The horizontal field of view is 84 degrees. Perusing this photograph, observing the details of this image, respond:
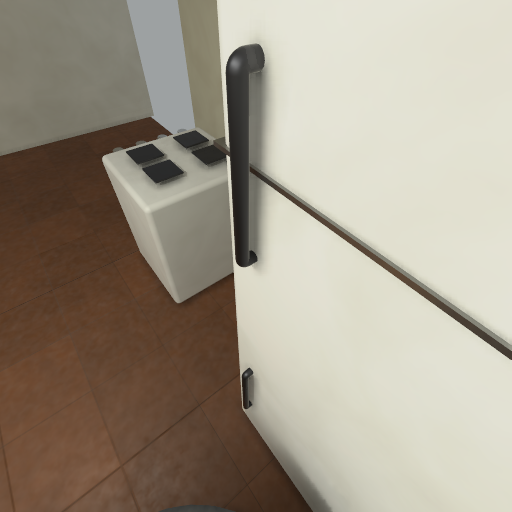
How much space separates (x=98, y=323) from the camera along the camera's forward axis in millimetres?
1818

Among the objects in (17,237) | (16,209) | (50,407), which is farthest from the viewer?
(16,209)

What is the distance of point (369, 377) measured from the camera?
1.290ft

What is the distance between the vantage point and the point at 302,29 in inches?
9.23

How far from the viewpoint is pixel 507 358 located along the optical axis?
22.4cm

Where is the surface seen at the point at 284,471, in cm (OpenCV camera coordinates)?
(13.3, 100.7, 133.2)

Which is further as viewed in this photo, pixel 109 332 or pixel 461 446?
pixel 109 332

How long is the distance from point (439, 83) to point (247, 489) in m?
1.612

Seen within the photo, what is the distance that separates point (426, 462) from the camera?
0.378 metres

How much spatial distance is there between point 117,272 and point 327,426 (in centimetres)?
190.5

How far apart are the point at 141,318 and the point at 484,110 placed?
195.7 centimetres

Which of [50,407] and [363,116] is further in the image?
[50,407]

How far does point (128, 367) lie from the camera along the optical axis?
5.372ft

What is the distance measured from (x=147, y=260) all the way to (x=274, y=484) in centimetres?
154.7

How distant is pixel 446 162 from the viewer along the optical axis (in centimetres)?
19.5

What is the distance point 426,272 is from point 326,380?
0.335 m

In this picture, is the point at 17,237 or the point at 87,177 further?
the point at 87,177

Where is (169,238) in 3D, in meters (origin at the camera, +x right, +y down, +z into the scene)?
(-0.454, -0.092, 1.497)

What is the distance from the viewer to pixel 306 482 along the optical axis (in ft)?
3.443

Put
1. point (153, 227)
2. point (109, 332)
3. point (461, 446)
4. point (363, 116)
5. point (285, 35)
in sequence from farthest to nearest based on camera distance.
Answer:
point (109, 332)
point (153, 227)
point (461, 446)
point (285, 35)
point (363, 116)

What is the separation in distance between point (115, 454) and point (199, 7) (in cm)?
259.3

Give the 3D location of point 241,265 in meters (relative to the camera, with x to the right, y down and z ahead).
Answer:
(-0.025, 0.016, 0.489)

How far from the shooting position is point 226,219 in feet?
5.549
